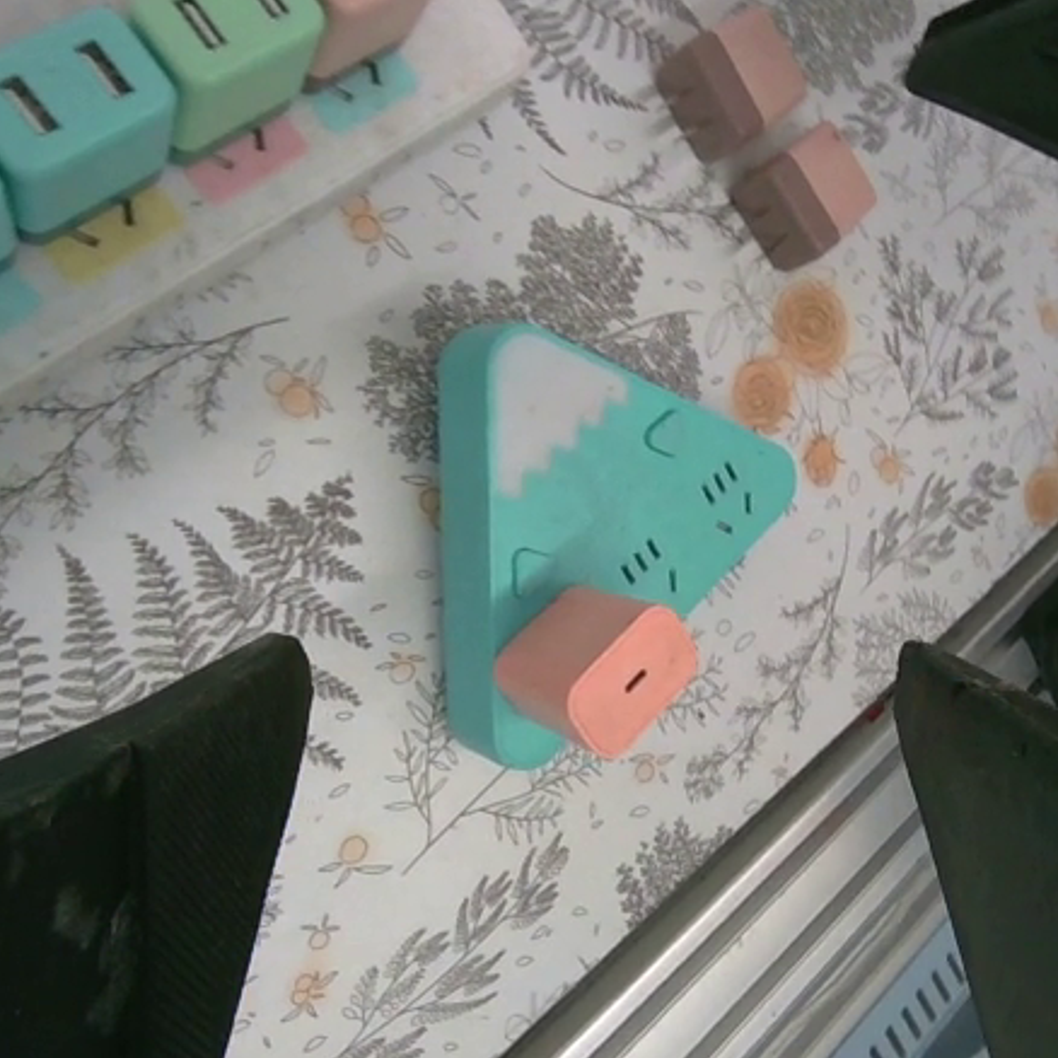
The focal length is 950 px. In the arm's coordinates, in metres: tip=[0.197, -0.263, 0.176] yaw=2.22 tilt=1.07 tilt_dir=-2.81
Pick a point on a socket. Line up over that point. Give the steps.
Socket: pixel (590, 477)
Spot straight below the gripper: (342, 651)
Offset right in the picture ≈ 0.065 m
Offset up in the picture ≈ 0.054 m
Picture right, in the arm's axes = (cos(yaw), sin(yaw)) = (cos(2.22), sin(2.22)) = (-0.605, 0.797)
Picture up, in the arm's axes = (-sin(yaw), cos(yaw)) = (-0.797, -0.605)
Move = offset right × picture right + offset up × picture up = 0.065 × (-0.605, 0.797) + 0.054 × (-0.797, -0.605) = (-0.082, 0.019) m
Goal = tip + move = (0.197, -0.263) + (-0.082, 0.019) = (0.115, -0.244) m
Distance to move = √((-0.082)² + 0.019²) = 0.084 m
Lined up already (within 0.02 m)? 0.084 ≥ 0.02, so no
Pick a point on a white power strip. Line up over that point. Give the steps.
White power strip: pixel (467, 54)
Spot straight below the gripper: (342, 651)
Offset right in the picture ≈ 0.023 m
Offset up in the picture ≈ 0.184 m
Picture right, in the arm's axes = (cos(yaw), sin(yaw)) = (cos(2.22), sin(2.22)) = (-0.605, 0.797)
Picture up, in the arm's axes = (-sin(yaw), cos(yaw)) = (-0.797, -0.605)
Move = offset right × picture right + offset up × picture up = 0.023 × (-0.605, 0.797) + 0.184 × (-0.797, -0.605) = (-0.161, -0.093) m
Goal = tip + move = (0.197, -0.263) + (-0.161, -0.093) = (0.036, -0.356) m
Distance to move = √((-0.161)² + (-0.093)²) = 0.186 m
Lined up already (within 0.02 m)? 0.186 ≥ 0.02, so no
